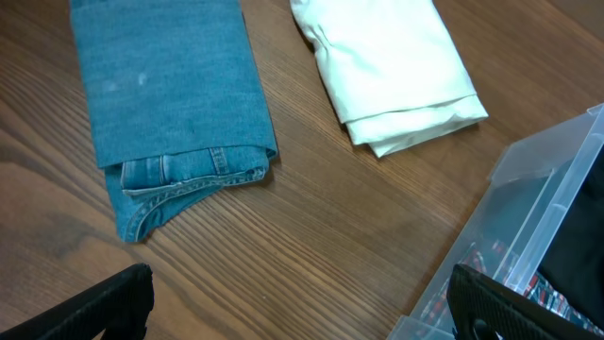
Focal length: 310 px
1. Test item: indicate whether the cream garment near (394, 76) is located left or right of the gripper.
right
2. Please say distance from gripper finger tip until the jeans near (181, 126). Give it in inches.
about 9.8 inches
3. Which way, up or down in its own camera frame, should the end effector shift to point directly at the cream garment near (394, 76)?
up
4. How far should the end effector advance along its axis to be level with the cream garment near (394, 76), in inches?
about 11.5 inches
